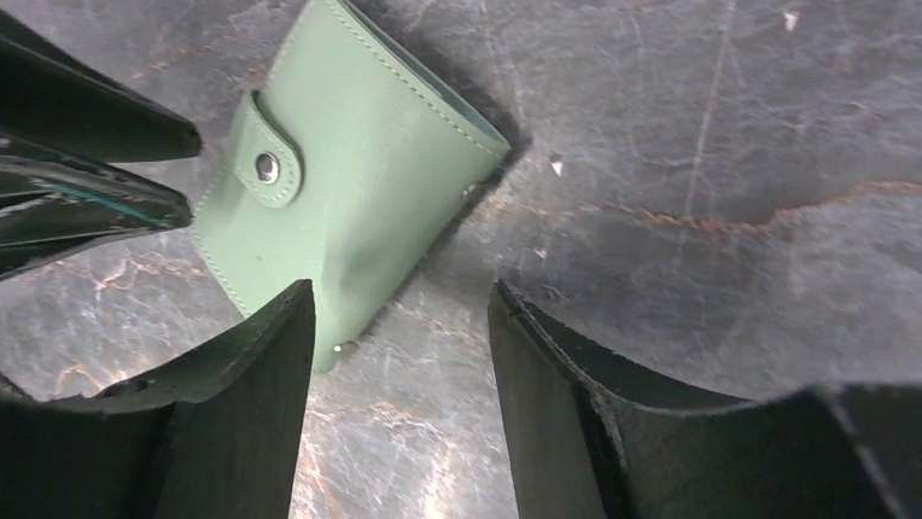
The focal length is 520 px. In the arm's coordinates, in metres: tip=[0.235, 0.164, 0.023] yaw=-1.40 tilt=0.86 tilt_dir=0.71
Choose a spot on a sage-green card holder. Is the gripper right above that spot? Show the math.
Sage-green card holder: pixel (362, 150)
Spot straight below the gripper: (431, 275)
Gap right in the picture ≈ -0.008 m
Gap up in the picture ≈ 0.040 m
Picture right, in the arm's axes = (cos(yaw), sin(yaw)) = (cos(-1.40), sin(-1.40)) = (0.170, -0.985)
Picture up, in the arm's axes = (-sin(yaw), cos(yaw)) = (0.985, 0.170)
Move = gap right × picture right + gap up × picture up = -0.008 × (0.170, -0.985) + 0.040 × (0.985, 0.170) = (0.038, 0.015) m
Target = tip + move = (0.235, 0.164) + (0.038, 0.015) = (0.273, 0.179) m
Length of the move = √(0.038² + 0.015²) = 0.041 m
Lined up (within 0.02 m)? 0.041 ≥ 0.02, so no
